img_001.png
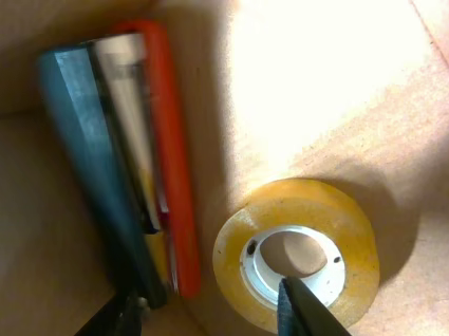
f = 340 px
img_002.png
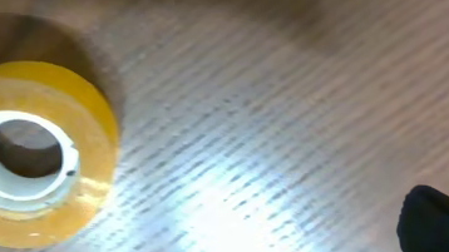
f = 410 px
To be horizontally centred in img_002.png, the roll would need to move right.
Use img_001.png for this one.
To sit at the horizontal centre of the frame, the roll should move left.
